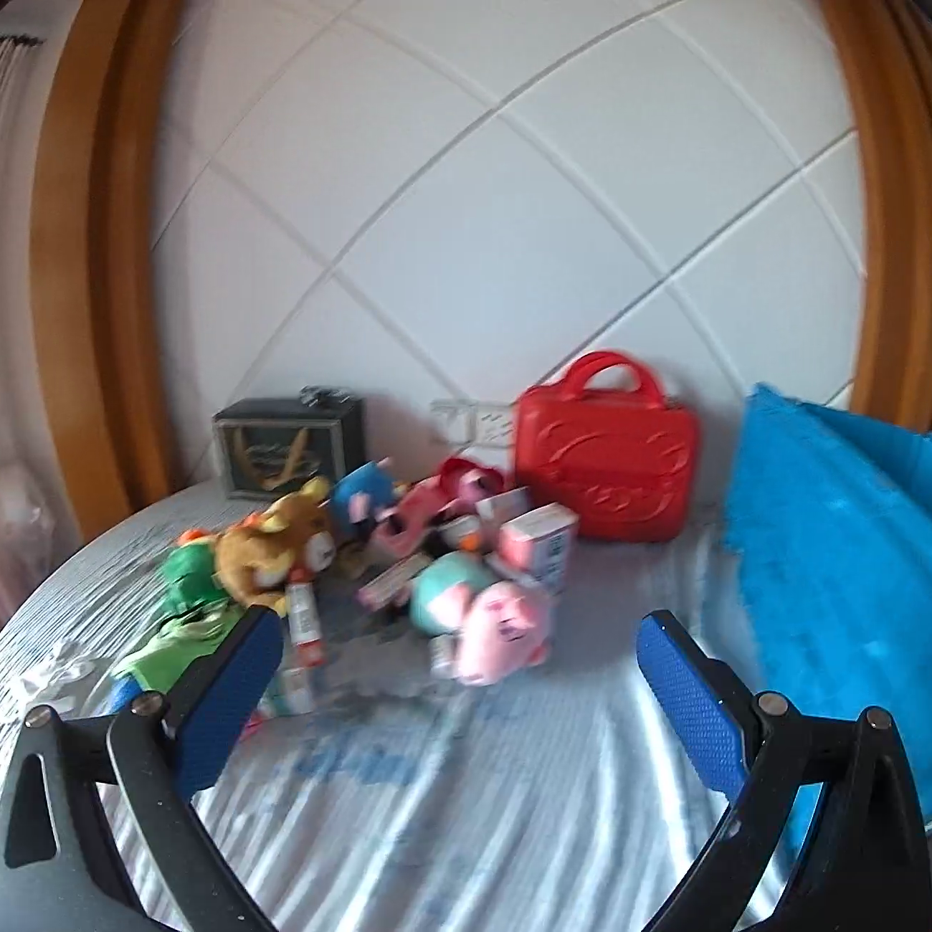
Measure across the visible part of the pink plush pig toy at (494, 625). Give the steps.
Physical span ≈ 10.2 cm
Edge pixels: (458, 640), (549, 604)
Apparent span = √((549 − 458)² + (640 − 604)²) = 98 px
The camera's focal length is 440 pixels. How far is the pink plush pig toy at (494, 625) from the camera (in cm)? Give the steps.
Distance = focal length × physical span ÷ apparent span = 440 × 10.2 ÷ 98 = 45.8 cm
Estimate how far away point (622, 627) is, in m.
0.52
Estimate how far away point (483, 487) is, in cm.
60.3
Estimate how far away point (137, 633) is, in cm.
46.6
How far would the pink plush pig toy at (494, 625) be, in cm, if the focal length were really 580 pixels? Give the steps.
Distance = focal length × physical span ÷ apparent span = 580 × 10.2 ÷ 98 = 60.4 cm
